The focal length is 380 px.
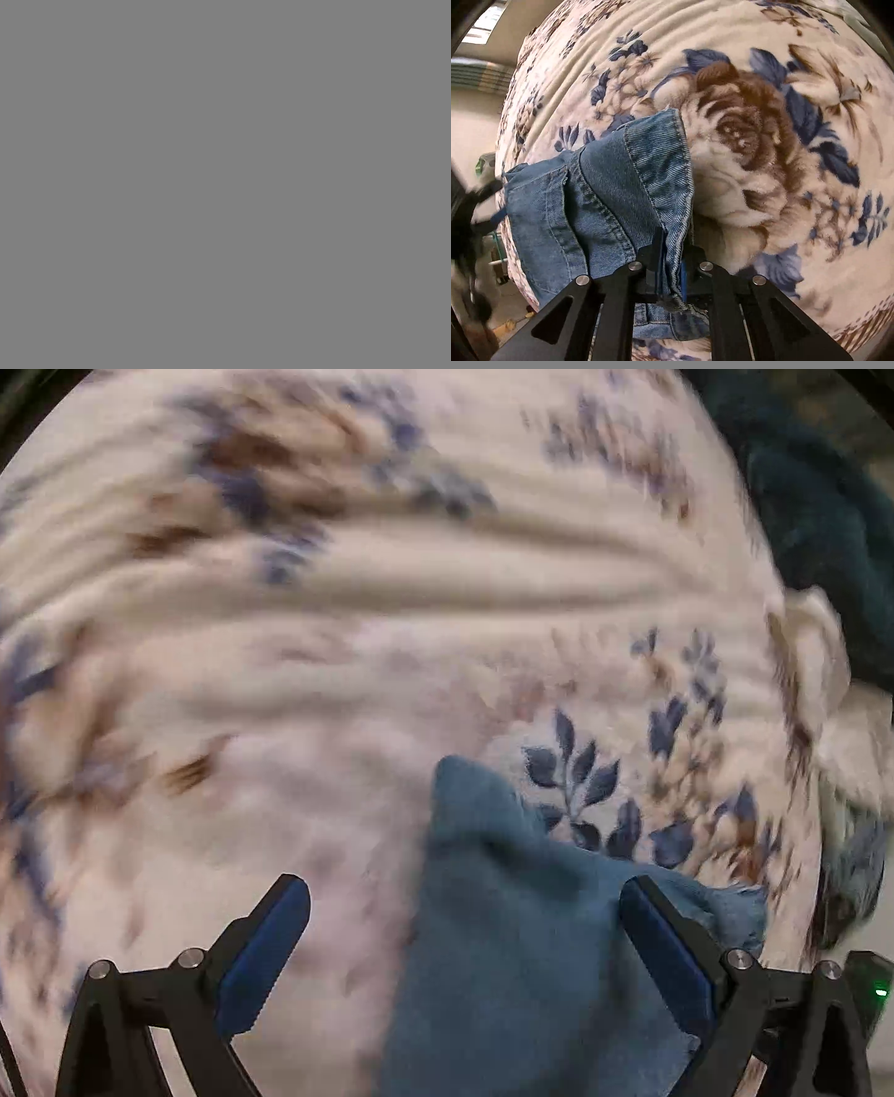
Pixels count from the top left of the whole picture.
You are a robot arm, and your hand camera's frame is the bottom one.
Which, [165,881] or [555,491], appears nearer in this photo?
[165,881]

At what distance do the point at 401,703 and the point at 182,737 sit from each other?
0.093 meters

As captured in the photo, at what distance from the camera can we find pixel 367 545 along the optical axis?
0.518ft

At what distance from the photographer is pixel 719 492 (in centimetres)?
26.7

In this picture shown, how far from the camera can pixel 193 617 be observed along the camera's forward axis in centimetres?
12.9

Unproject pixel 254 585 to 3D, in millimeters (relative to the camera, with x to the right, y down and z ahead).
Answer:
(-81, -64, 139)

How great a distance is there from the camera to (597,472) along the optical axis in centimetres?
22.2

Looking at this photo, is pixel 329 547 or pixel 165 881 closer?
pixel 165 881

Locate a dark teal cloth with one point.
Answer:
[844, 549]

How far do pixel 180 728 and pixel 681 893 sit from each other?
0.242 m

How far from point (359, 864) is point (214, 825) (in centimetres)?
6.2

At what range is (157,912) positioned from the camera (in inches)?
4.36

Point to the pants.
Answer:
(510, 965)

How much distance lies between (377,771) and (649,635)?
0.196 m

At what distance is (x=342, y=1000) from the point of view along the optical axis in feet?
0.431

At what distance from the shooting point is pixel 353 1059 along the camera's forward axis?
0.125 meters

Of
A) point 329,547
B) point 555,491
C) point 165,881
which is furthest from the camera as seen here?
point 555,491

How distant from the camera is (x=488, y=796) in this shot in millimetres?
154

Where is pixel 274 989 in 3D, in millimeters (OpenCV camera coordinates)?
(-75, 107, 122)
